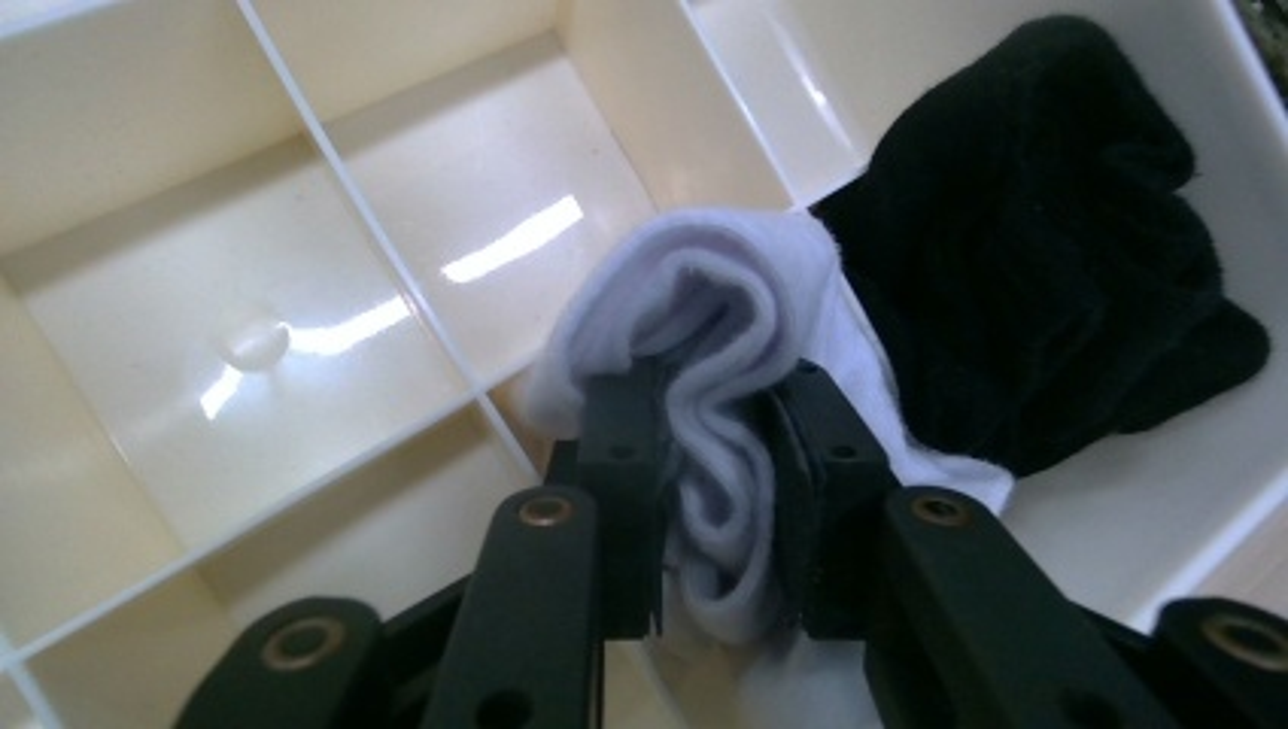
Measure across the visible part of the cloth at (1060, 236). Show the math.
Actual size ≈ 5.2 cm
Opposite edges: (874, 320), (1182, 183)
Size in pixels = √((1182 − 874)² + (320 − 183)²) = 337 px
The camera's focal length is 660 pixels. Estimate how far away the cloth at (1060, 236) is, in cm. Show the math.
Depth = focal length × actual size / size in pixels = 660 × 5.2 / 337 = 10.2 cm
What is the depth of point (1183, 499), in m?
0.093
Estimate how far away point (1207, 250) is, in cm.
9.3
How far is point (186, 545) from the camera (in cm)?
11.7
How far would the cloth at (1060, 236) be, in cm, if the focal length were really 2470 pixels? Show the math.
Depth = focal length × actual size / size in pixels = 2470 × 5.2 / 337 = 38.1 cm
